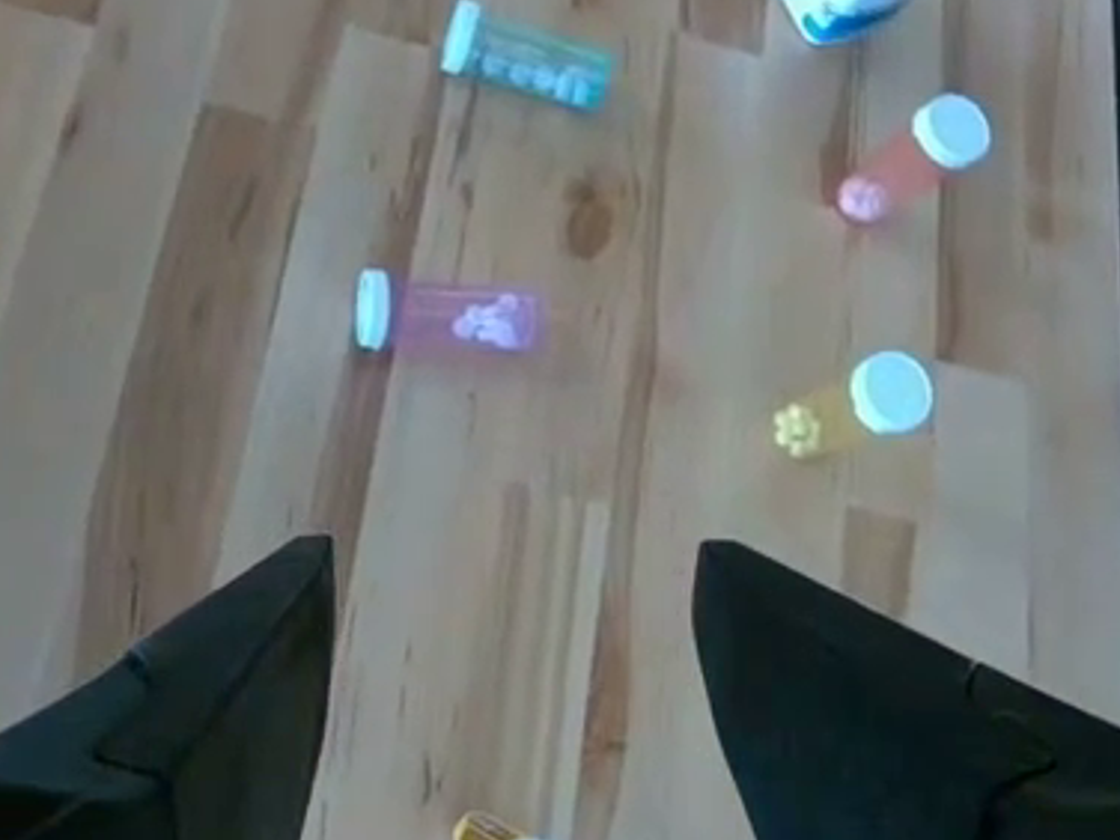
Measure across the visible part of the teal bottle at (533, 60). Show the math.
Real size ≈ 6.7 cm
Edge pixels: (448, 32), (609, 86)
Apparent size = √((609 − 448)² + (86 − 32)²) = 170 px
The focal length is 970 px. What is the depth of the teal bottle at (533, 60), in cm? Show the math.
Depth = focal length × real size / apparent size = 970 × 6.7 / 170 = 38.2 cm
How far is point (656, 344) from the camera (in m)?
0.373
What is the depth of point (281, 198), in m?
0.355
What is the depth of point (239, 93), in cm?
36.2
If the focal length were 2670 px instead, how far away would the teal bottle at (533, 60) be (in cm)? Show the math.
Depth = focal length × real size / apparent size = 2670 × 6.7 / 170 = 105.2 cm
